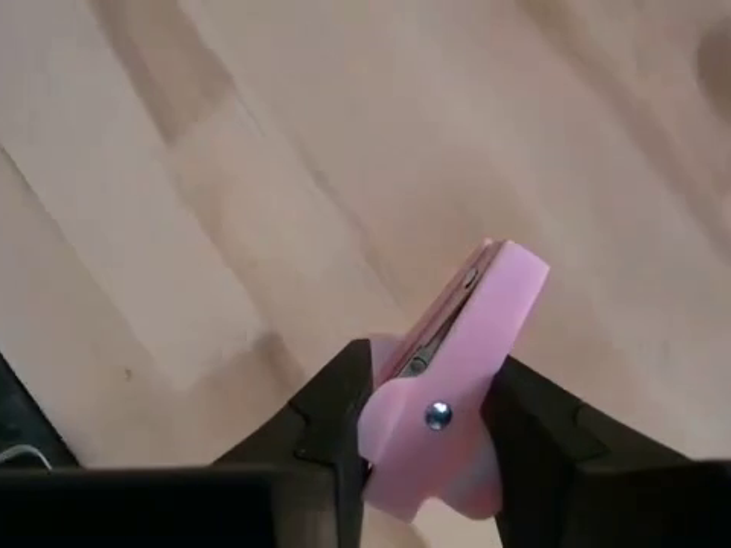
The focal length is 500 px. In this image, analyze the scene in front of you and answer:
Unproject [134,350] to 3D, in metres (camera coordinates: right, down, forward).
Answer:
(-0.080, 0.027, 0.171)

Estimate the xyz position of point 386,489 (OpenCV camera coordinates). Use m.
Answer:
(0.003, 0.036, 0.082)

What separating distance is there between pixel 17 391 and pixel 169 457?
0.209ft

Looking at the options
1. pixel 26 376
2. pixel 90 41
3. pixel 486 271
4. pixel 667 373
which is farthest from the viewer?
pixel 26 376

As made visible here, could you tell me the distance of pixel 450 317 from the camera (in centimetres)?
9.2

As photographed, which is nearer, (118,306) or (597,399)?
(597,399)

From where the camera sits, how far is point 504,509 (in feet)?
0.262

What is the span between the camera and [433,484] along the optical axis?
0.270ft

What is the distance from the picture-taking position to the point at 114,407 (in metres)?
0.176

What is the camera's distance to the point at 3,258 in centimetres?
17.7

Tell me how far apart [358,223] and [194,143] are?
59 millimetres

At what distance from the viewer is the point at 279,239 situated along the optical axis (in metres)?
0.156

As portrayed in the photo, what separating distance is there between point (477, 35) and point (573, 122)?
36 millimetres

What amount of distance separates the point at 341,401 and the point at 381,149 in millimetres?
91

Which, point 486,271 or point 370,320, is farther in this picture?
point 370,320

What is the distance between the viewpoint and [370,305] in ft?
0.501

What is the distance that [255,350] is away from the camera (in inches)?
6.39
